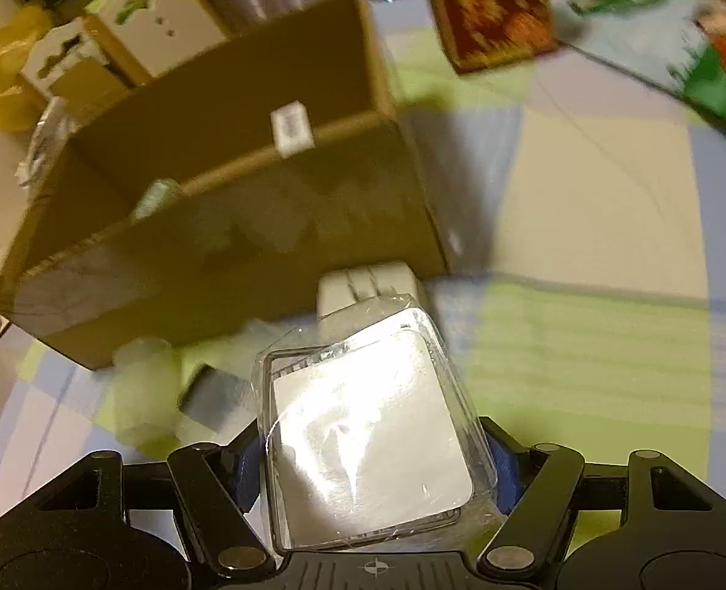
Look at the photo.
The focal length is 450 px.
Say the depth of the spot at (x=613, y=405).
8.3 inches from the camera.
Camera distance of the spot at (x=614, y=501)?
Around 2.9 inches.
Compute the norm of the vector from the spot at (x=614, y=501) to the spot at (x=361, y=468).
Close to 2.2 inches.
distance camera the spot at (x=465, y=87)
Roughly 15.2 inches.
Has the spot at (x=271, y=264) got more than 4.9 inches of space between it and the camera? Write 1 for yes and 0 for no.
1
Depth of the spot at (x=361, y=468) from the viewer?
Somewhere near 3.8 inches.
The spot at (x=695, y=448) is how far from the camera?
About 7.1 inches.
